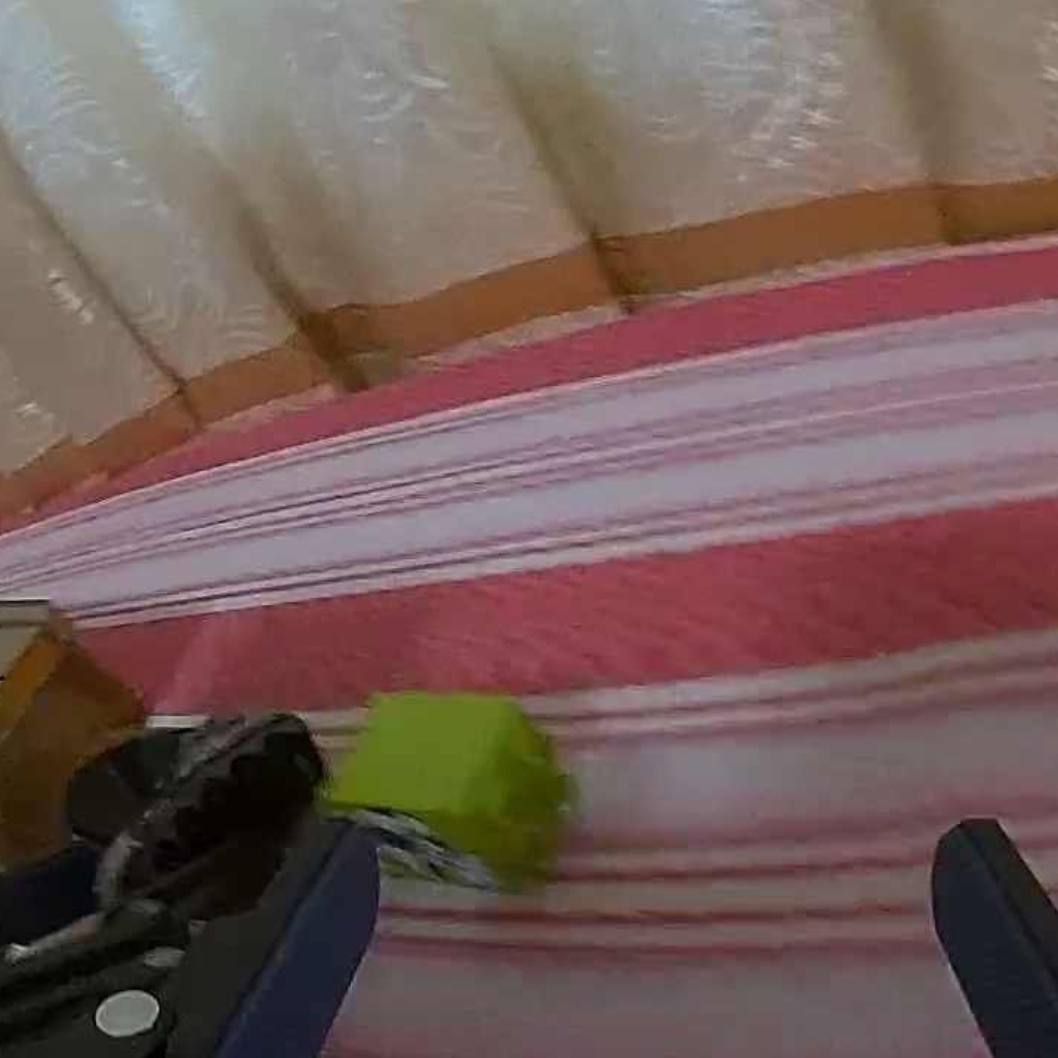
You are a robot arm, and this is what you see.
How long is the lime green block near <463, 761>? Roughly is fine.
The longest visible dimension of the lime green block near <463, 761> is 0.05 meters.

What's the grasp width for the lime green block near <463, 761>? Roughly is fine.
In reality, the lime green block near <463, 761> is 0.03 meters wide.

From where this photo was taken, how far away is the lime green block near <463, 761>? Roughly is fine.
The estimated depth of the lime green block near <463, 761> from the camera is 0.18 meters.

